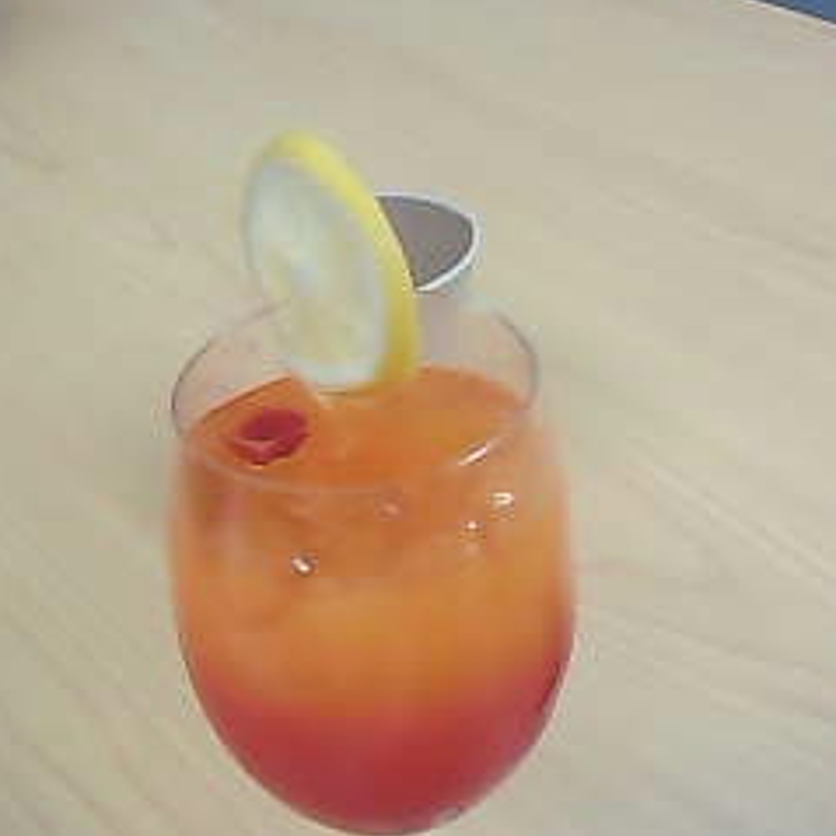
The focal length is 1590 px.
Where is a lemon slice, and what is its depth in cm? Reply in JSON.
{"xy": [327, 264], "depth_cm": 29.1}
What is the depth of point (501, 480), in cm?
26.8
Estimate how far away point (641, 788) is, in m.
0.46
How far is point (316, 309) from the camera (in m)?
0.30
